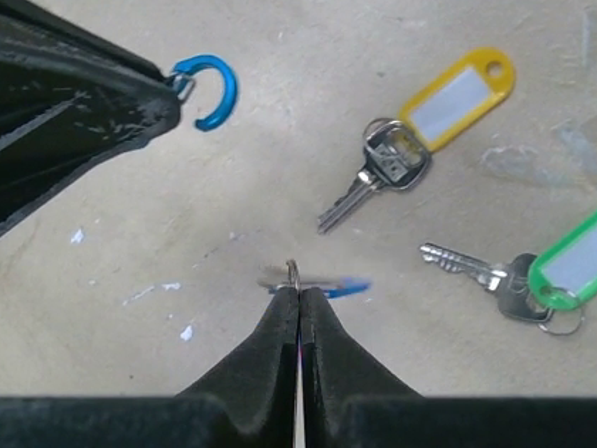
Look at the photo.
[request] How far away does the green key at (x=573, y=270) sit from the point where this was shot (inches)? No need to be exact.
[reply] 8 in
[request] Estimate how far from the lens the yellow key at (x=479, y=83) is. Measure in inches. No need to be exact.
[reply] 8 in
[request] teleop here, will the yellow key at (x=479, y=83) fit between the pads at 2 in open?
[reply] Yep
